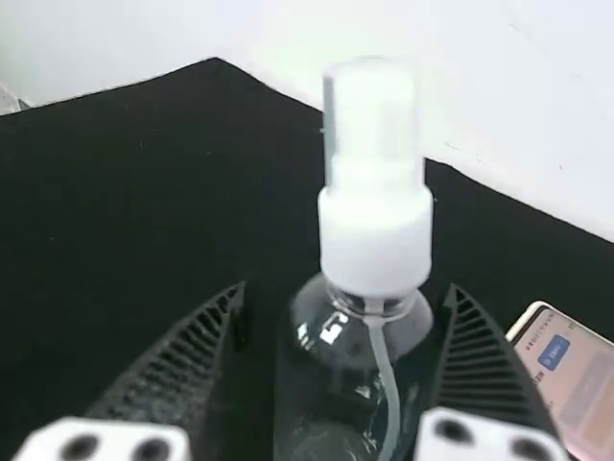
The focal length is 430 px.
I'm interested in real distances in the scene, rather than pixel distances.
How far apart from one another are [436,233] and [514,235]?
0.055 m

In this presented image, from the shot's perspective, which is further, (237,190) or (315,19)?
(315,19)

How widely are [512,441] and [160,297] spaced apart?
0.622 feet

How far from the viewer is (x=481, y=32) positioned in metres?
0.347

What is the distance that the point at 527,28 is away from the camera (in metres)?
0.326

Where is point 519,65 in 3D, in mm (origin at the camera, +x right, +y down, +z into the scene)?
(169, -123, 340)

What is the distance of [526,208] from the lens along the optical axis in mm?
333

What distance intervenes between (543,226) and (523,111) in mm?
99

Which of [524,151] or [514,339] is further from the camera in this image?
[524,151]

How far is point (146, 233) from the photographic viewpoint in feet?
0.883

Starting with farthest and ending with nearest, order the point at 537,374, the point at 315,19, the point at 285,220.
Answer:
the point at 315,19 → the point at 285,220 → the point at 537,374

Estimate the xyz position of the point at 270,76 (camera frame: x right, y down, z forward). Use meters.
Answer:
(-0.038, -0.174, 0.512)

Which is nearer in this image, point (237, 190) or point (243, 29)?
point (237, 190)

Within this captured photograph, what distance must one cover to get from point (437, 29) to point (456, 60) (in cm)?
3.1

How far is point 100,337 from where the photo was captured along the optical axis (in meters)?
0.207

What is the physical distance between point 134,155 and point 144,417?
289mm

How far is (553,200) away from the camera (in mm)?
355

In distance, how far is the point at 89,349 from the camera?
201mm

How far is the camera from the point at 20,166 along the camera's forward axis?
315 mm

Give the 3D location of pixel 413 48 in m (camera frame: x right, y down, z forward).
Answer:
(0.100, -0.157, 0.389)

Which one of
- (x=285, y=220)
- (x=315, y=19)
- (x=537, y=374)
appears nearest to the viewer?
(x=537, y=374)

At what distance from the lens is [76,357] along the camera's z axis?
196mm

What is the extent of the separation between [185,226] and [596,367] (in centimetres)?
23.5
